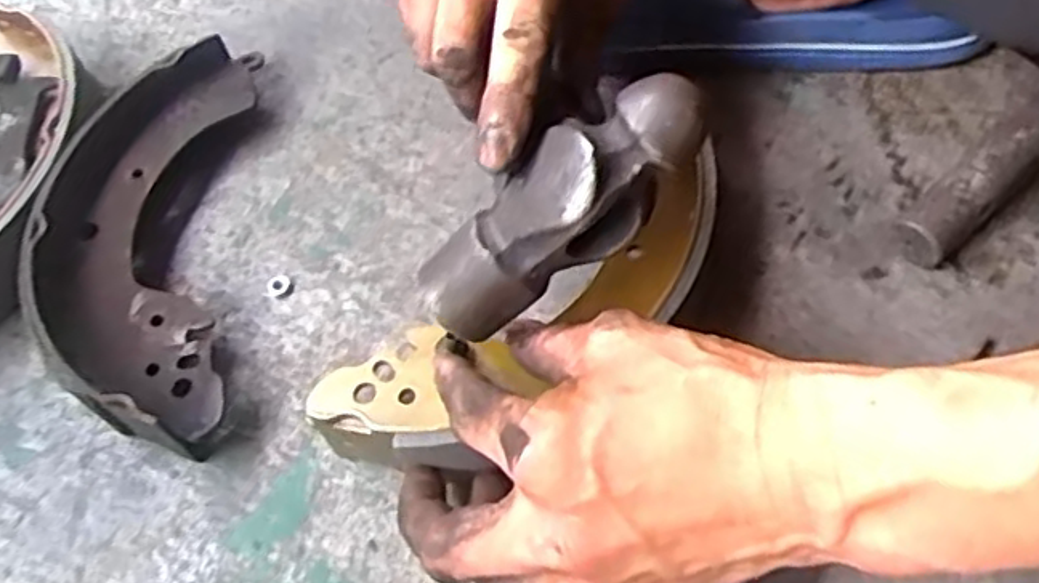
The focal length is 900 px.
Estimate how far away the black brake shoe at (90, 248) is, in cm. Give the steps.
Edges: (213, 36), (174, 452)
Physical span across the line of sight: about 19.3 cm
Span in pixels = sqrt((213 - 174)^2 + (452 - 36)^2) = 418 px
Depth = focal length * physical span / span in pixels = 900 * 19.3 / 418 = 41.6 cm
